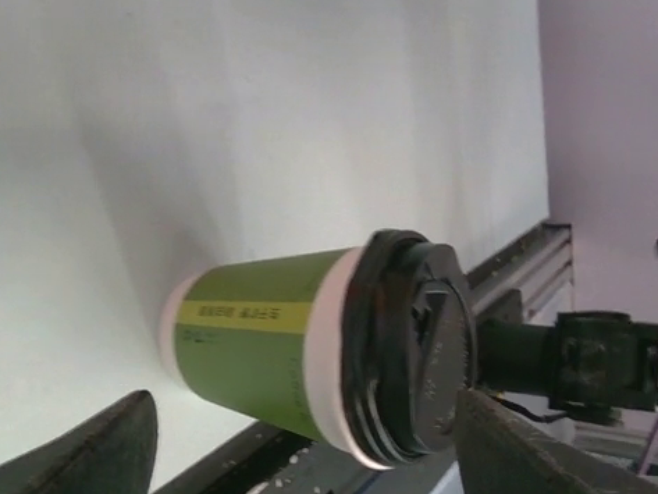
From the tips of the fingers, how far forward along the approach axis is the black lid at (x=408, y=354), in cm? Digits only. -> 4.1
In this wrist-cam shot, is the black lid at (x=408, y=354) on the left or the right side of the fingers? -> right
